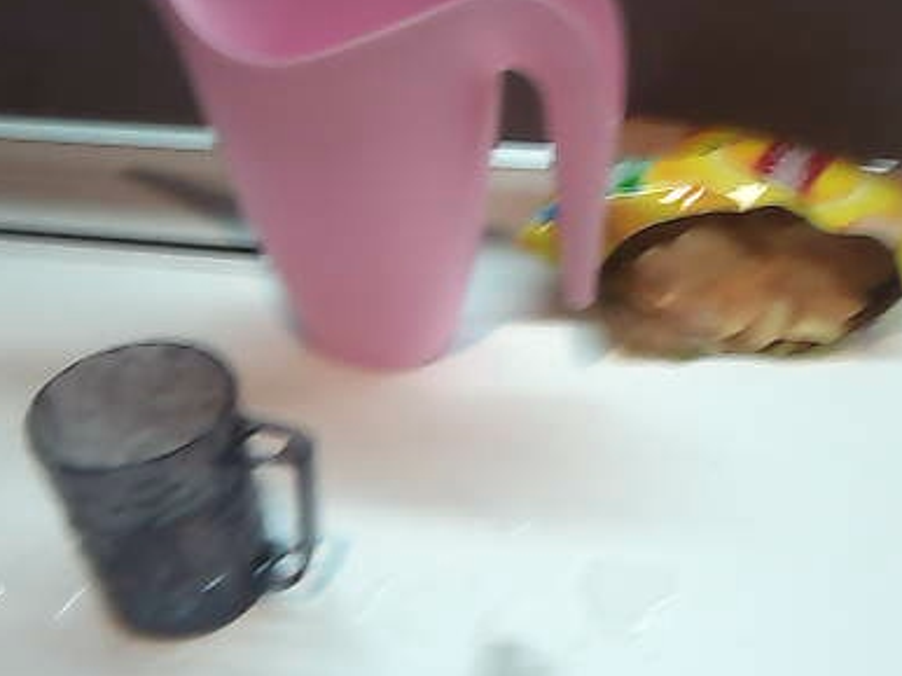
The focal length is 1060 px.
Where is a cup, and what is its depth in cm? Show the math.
Location: (150, 452)
Edges: (122, 347), (250, 604)
Apparent span = sqrt((250 - 122)**2 + (604 - 347)**2) = 287 px
True span ~ 11.7 cm
Distance = focal length * true span / apparent span = 1060 * 11.7 / 287 = 43.2 cm
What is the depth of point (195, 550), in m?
0.404
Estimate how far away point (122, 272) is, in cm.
65.6
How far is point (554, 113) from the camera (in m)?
0.454
